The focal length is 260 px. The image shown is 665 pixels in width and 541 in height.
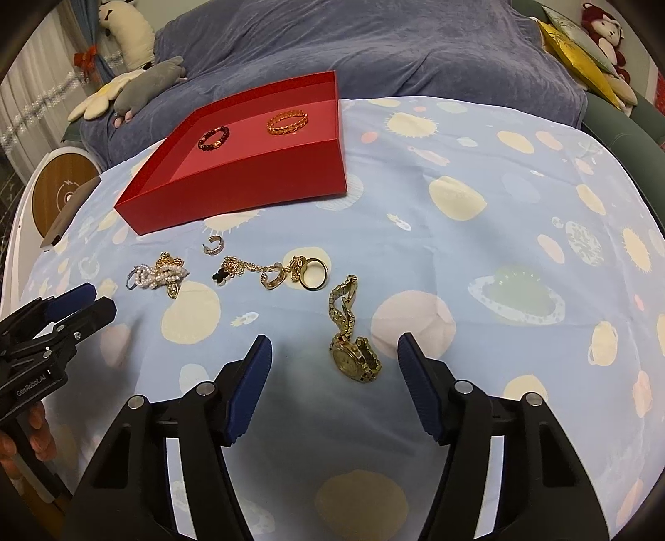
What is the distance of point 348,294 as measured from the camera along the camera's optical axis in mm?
154

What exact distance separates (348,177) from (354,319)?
13.2cm

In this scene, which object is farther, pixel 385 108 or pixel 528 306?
pixel 385 108

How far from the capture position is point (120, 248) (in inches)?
8.84

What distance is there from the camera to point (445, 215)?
0.177m

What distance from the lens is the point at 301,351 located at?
0.140 metres

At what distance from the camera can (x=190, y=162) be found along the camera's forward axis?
0.980ft

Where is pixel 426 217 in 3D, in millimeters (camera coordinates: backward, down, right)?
(-180, -40, 70)

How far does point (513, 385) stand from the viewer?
107mm

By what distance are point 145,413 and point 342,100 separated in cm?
41.2

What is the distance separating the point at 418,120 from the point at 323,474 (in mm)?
358

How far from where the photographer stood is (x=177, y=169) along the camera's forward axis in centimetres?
29.7

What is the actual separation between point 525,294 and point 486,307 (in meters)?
0.033

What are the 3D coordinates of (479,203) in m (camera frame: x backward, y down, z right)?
(-0.176, -0.053, 0.117)

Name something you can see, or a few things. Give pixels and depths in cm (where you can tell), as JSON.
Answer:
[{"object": "black clover charm", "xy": [220, 275], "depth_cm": 17.7}, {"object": "small hoop earring", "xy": [213, 246]}, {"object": "gold ring", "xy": [314, 273]}, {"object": "gold watch", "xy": [353, 358], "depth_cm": 12.3}]

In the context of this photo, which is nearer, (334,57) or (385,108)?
(385,108)

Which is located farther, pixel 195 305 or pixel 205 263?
pixel 205 263

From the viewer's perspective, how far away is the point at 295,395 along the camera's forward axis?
12.6 centimetres
